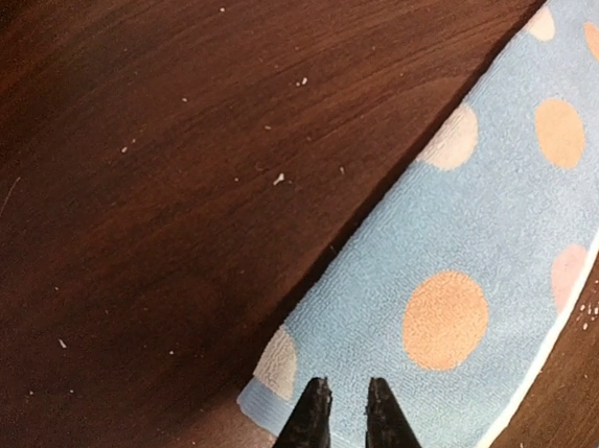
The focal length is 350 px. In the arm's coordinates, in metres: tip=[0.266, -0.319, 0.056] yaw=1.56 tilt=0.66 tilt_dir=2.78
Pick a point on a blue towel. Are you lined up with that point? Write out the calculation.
Blue towel: pixel (446, 300)
Spot straight below the gripper: (320, 361)
Gap right in the image ≈ 0.058 m
Gap up in the image ≈ 0.024 m
Image right, in the arm's axes = (cos(yaw), sin(yaw)) = (cos(1.56), sin(1.56)) = (0.011, 1.000)
Image up, in the arm's axes = (-sin(yaw), cos(yaw)) = (-1.000, 0.011)
Move = gap right × image right + gap up × image up = 0.058 × (0.011, 1.000) + 0.024 × (-1.000, 0.011) = (-0.023, 0.058) m
Target = tip + move = (0.266, -0.319) + (-0.023, 0.058) = (0.243, -0.261) m
Distance to move = √((-0.023)² + 0.058²) = 0.062 m
Lined up (within 0.02 m)? 0.062 ≥ 0.02, so no
